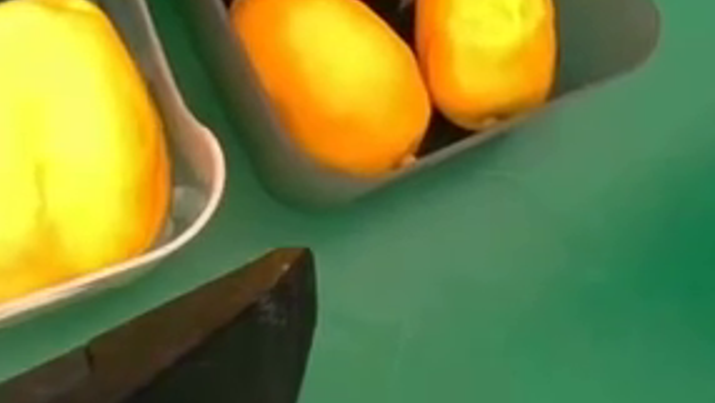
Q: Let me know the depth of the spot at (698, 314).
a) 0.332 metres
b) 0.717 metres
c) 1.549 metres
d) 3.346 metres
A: a
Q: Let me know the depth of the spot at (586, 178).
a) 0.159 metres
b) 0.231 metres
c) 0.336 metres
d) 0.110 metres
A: c
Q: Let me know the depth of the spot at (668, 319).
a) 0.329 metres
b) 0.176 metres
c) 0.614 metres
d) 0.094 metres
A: a
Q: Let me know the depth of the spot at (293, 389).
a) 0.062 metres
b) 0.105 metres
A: b
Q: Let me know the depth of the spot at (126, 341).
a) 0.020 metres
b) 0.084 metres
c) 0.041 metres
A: b
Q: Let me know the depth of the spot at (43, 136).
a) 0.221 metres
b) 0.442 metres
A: a
